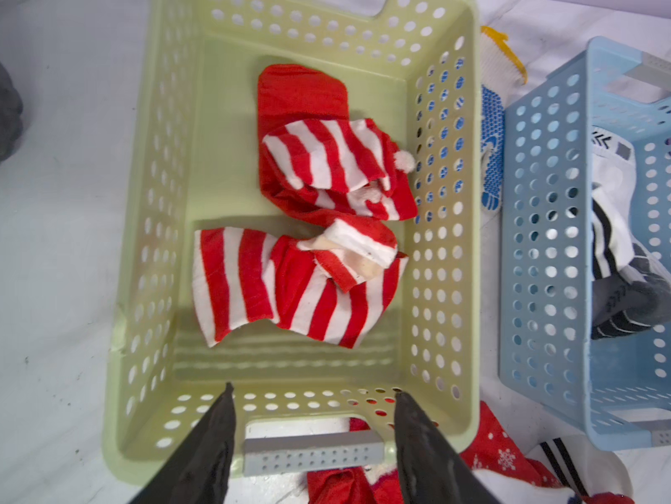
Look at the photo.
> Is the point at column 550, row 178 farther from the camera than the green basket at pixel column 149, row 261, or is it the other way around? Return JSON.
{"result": "point at column 550, row 178"}
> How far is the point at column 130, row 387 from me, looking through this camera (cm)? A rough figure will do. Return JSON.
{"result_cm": 14}
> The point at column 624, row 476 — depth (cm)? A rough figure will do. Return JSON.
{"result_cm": 28}
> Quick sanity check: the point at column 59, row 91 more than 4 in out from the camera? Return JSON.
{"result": true}
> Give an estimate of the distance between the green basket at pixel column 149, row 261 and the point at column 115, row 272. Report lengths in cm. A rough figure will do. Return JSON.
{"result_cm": 7}
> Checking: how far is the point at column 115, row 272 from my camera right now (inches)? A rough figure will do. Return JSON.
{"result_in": 8}
